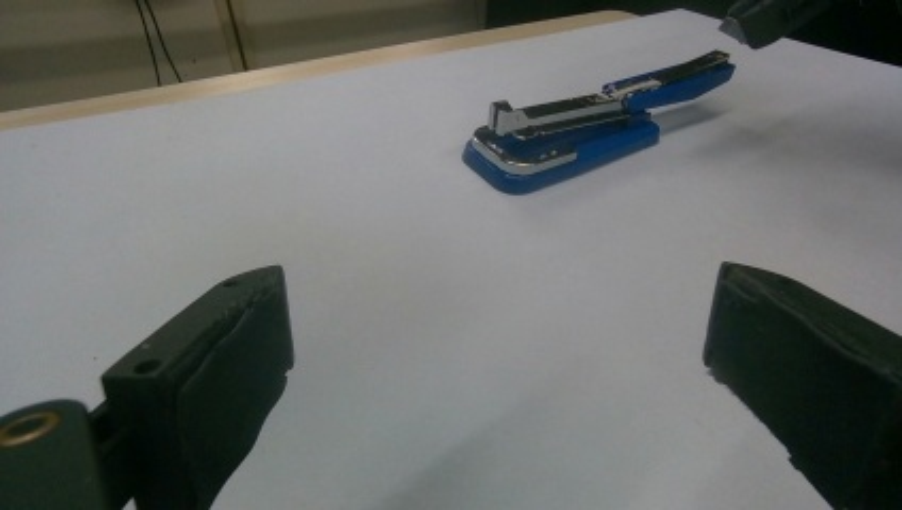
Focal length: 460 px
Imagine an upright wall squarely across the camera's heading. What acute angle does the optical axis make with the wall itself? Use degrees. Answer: 48°
